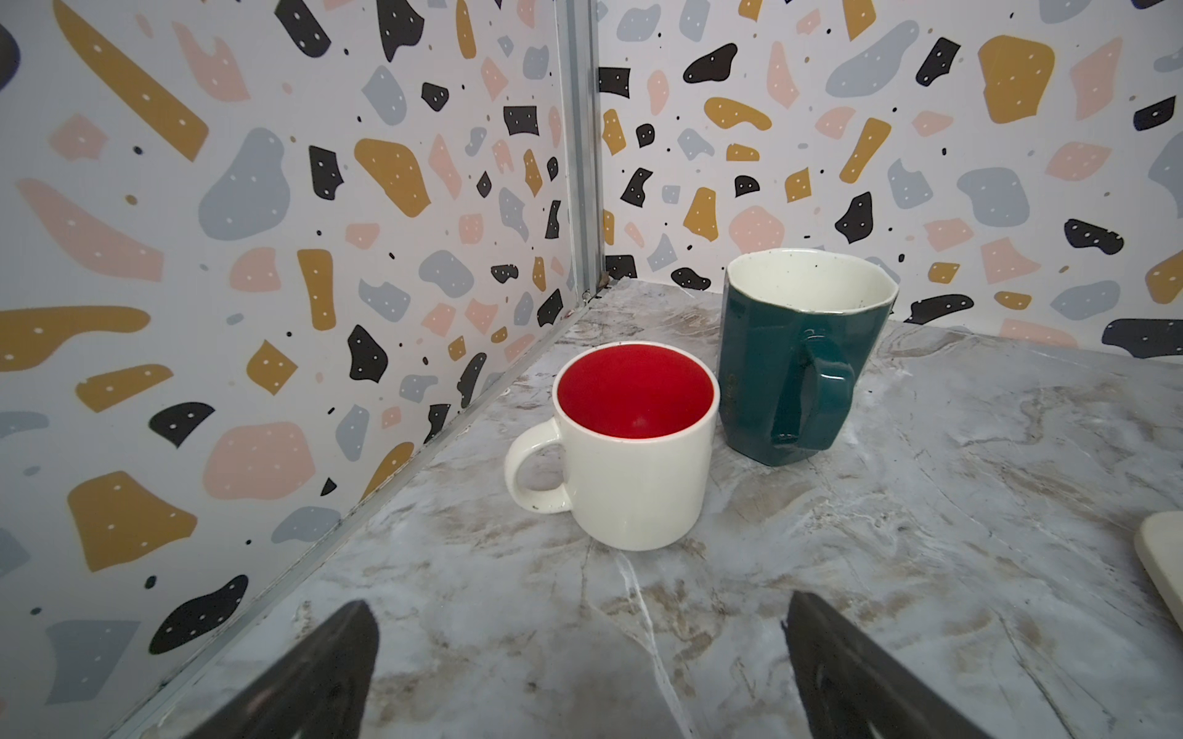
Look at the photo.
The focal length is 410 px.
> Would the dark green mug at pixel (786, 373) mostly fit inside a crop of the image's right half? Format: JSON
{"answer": "yes"}
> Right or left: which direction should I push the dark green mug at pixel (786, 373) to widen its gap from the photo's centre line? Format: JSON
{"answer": "right"}
